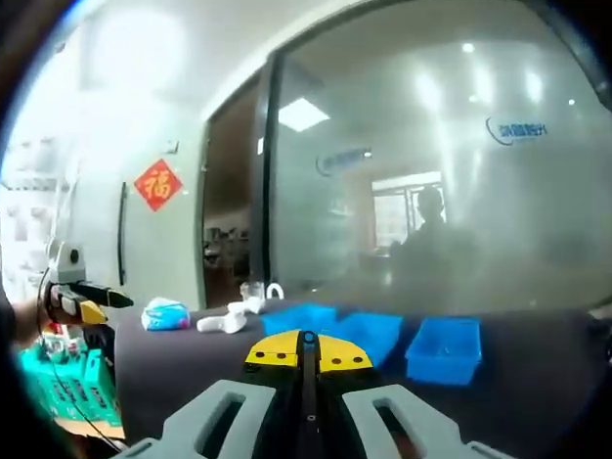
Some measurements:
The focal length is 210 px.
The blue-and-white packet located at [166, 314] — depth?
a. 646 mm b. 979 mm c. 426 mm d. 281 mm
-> c
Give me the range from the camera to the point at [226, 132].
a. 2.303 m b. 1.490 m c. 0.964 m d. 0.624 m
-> b
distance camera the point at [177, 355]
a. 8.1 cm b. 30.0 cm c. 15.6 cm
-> b
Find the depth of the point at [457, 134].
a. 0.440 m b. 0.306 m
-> a
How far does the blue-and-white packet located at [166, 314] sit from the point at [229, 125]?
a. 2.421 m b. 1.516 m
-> b
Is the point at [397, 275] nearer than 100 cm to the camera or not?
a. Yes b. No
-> a
